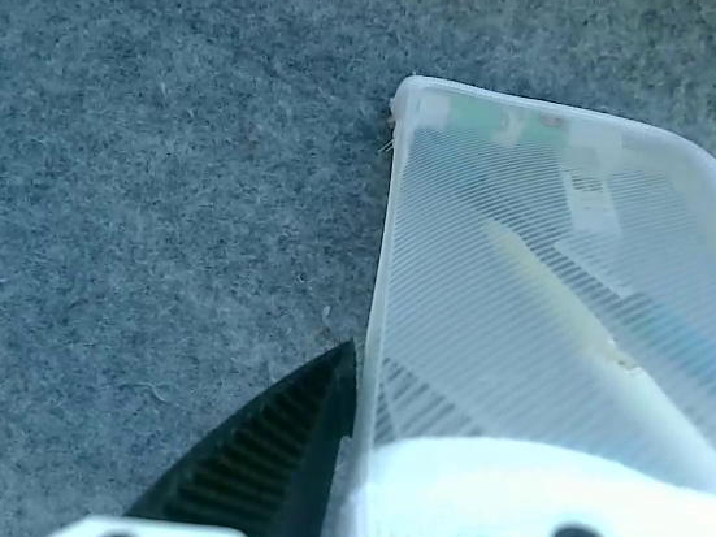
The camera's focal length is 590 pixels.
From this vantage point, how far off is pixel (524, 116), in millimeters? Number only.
232
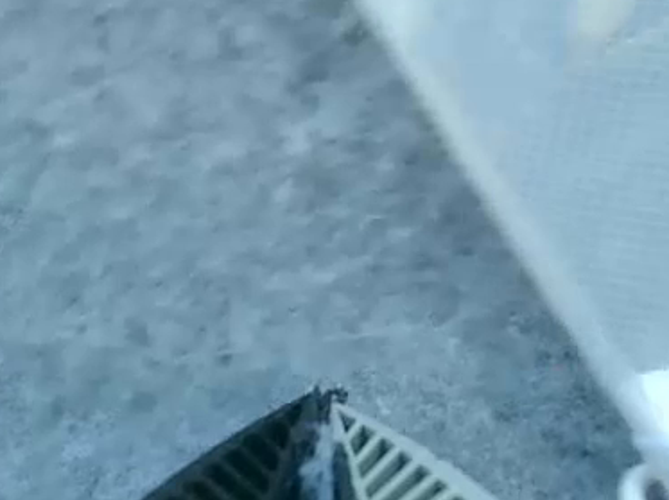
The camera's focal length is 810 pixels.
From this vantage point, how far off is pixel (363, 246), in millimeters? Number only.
139
